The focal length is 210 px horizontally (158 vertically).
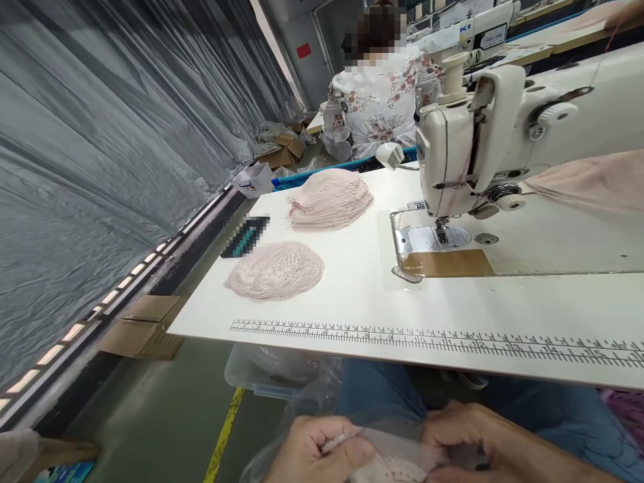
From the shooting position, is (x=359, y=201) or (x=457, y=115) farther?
(x=359, y=201)

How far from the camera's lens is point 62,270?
1.178 meters

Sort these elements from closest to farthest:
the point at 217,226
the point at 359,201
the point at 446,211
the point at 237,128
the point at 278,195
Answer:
the point at 446,211
the point at 359,201
the point at 278,195
the point at 217,226
the point at 237,128

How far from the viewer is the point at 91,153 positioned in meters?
1.256

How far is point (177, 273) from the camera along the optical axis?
5.537ft

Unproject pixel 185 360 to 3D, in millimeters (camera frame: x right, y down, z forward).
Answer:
(-989, 1138, 1466)

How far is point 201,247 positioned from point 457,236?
2.182 meters

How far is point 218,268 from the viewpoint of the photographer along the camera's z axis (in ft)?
1.441

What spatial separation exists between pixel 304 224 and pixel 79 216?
167.1 cm

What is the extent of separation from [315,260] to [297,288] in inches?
2.73

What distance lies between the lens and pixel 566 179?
0.326 metres

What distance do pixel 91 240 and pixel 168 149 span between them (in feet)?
3.912

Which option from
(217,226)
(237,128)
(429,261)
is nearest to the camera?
(429,261)

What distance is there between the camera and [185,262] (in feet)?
5.935

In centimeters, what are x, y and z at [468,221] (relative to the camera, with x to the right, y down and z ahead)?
(22.3, -4.2, 33.8)

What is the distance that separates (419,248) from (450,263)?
4.8 cm

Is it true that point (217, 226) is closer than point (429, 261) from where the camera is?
No

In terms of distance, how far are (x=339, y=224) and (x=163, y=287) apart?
177.2 cm

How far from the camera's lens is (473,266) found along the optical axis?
0.282 m

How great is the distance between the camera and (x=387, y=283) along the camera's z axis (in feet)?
0.969

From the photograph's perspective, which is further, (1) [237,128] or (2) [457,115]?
(1) [237,128]

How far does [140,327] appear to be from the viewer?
124.2 cm

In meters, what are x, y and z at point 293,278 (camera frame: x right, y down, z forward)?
(-0.044, 0.075, 0.322)
